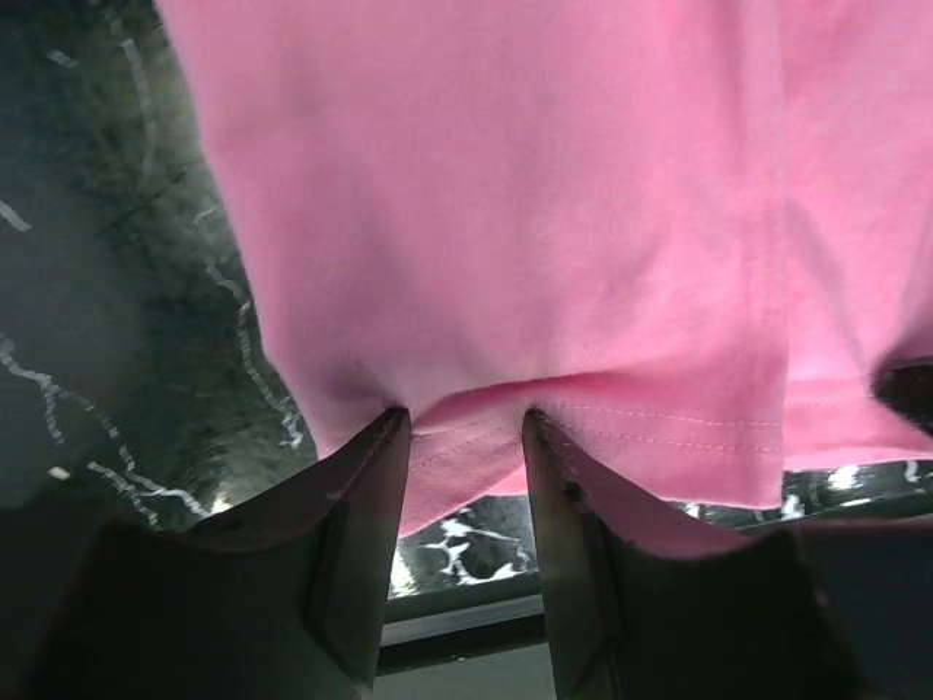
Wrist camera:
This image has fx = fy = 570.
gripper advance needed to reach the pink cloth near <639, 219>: 1.6 cm
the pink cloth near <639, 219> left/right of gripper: Right
